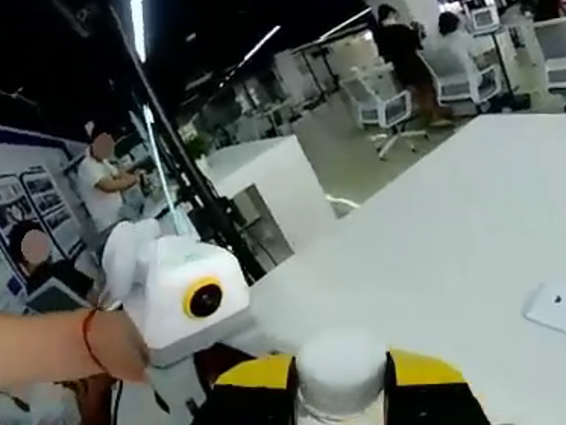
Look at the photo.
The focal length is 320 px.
Q1. Estimate how far from the lens the surface at (308, 137) is.
A. 235.3 centimeters
B. 516.8 centimeters
C. 2493.5 centimeters
D. 1135.2 centimeters
A1. B

Q2. Estimate how far from the lens the surface at (559, 5) is.
A. 133.4 centimeters
B. 251.8 centimeters
A2. A

Q3. Estimate how far from the lens the surface at (531, 313) is.
A. 25.1 centimeters
B. 54.3 centimeters
A3. A

Q4. Estimate how far from the lens the surface at (531, 362) is.
A. 20.9 centimeters
B. 10.1 centimeters
A4. A

Q5. Estimate how far from the lens the surface at (472, 409) is.
A. 6.1 centimeters
B. 10.9 centimeters
A5. A

Q6. Estimate how far from the lens the surface at (364, 44) is.
A. 153.6 centimeters
B. 469.6 centimeters
C. 222.9 centimeters
D. 323.5 centimeters
A6. B

Q7. How far from the camera would you say the surface at (528, 304) is?
A. 12.5 centimeters
B. 26.3 centimeters
A7. B

